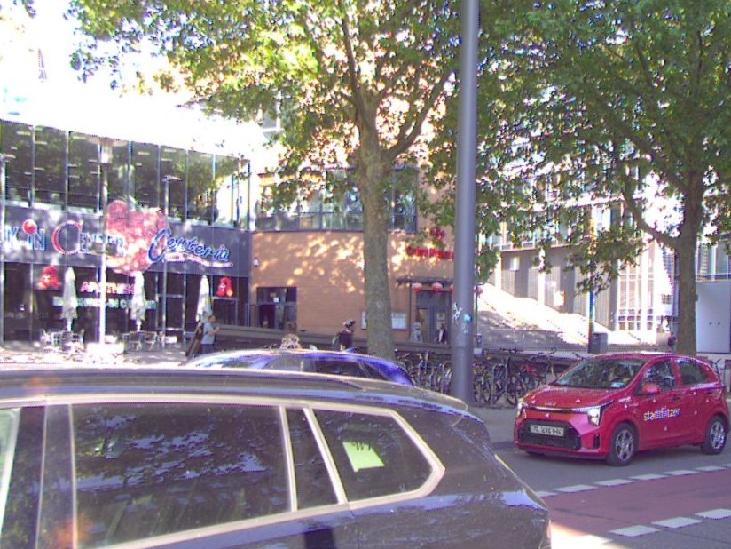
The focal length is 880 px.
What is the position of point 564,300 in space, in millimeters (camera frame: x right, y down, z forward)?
(17766, 2280, 78172)

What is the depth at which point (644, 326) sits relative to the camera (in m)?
70.0

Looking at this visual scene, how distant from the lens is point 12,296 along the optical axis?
39594mm

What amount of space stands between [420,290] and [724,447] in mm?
39257

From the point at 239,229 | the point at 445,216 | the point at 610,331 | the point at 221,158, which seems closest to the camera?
the point at 445,216

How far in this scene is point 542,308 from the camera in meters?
73.6

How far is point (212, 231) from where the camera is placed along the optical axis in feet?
150

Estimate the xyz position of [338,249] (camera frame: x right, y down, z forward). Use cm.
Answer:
(-138, -122, 4531)

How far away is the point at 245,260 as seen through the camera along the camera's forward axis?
4669cm

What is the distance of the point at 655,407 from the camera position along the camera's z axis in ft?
38.9

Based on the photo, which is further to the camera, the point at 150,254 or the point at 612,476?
the point at 150,254

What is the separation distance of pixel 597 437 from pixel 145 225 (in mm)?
35353

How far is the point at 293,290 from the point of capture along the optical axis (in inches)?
1944

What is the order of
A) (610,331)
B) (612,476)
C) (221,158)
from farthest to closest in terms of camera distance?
(610,331) > (221,158) > (612,476)

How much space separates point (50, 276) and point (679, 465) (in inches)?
1369

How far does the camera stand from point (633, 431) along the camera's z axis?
11.5 m

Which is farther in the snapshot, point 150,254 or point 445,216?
point 150,254

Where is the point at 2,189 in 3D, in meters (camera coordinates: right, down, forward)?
(-15.66, -3.48, 38.63)

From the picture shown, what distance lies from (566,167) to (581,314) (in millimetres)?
45827

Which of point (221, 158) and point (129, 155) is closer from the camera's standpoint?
point (221, 158)

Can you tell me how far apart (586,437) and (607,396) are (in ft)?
1.96

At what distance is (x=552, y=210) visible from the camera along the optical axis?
2709cm

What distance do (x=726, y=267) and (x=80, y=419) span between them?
7427 centimetres
